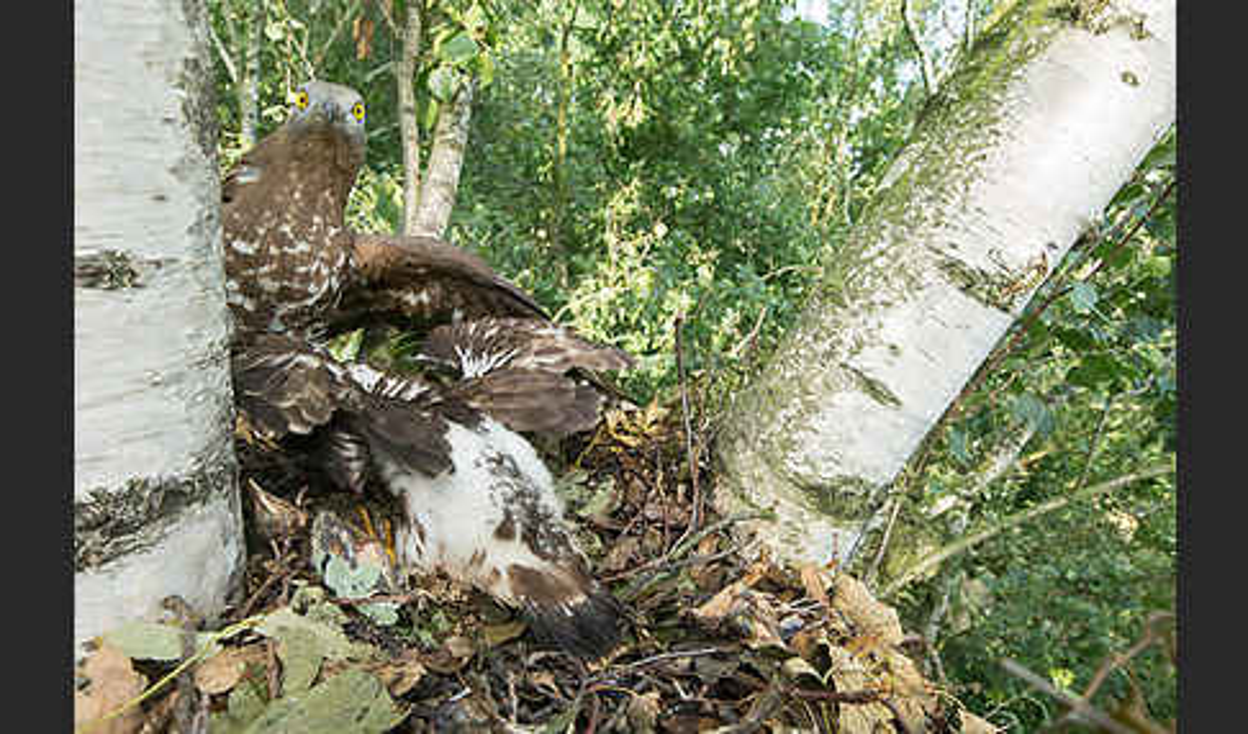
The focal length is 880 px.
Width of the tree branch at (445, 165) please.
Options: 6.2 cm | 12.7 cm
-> 6.2 cm
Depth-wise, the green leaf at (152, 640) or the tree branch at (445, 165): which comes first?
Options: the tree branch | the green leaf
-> the green leaf
